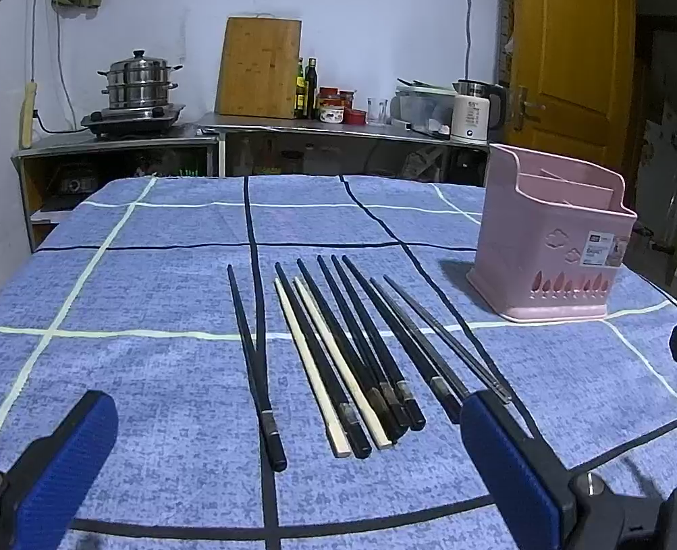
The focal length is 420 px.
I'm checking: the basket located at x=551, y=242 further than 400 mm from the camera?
no
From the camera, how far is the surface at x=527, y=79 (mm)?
Around 1456 mm.
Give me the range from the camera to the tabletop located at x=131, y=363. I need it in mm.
The depth is 241 mm.
